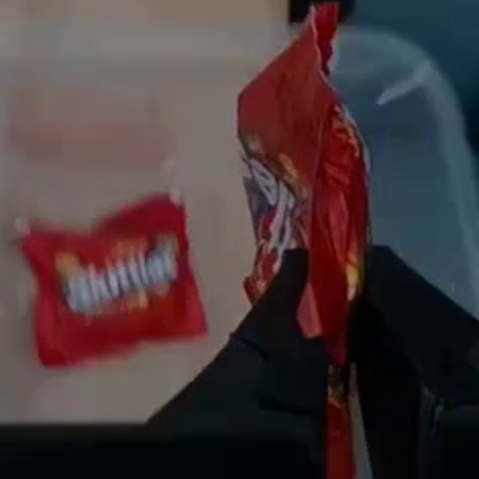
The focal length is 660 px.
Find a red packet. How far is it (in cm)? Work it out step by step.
Position in the image: (117, 304)
Edge pixels: (37, 297), (189, 264)
Size in the image = sqrt((189 - 37)^2 + (297 - 264)^2) = 156 px
Physical size ≈ 7.1 cm
Depth = focal length * physical size / size in the image = 660 * 7.1 / 156 = 30.0 cm
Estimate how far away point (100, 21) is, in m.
0.336
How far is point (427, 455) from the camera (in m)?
0.061
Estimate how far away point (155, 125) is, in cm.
34.1
